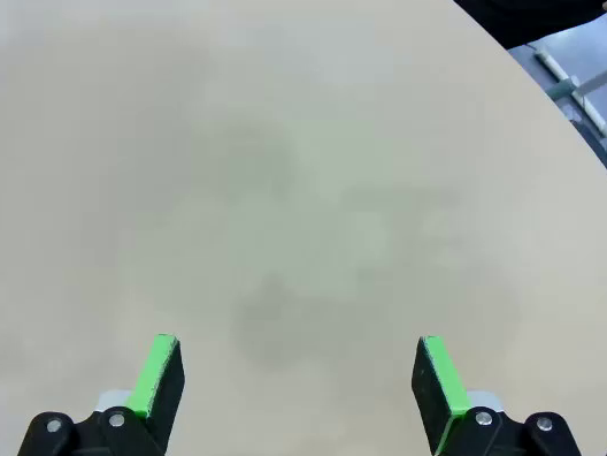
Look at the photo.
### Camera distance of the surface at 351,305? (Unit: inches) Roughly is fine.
11in.

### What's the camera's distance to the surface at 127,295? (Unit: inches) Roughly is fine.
10in.

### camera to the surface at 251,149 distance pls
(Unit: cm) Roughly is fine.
27cm.

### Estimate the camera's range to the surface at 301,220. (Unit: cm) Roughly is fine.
27cm.

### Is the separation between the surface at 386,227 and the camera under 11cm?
No.

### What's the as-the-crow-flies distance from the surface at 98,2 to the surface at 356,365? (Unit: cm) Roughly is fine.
33cm.

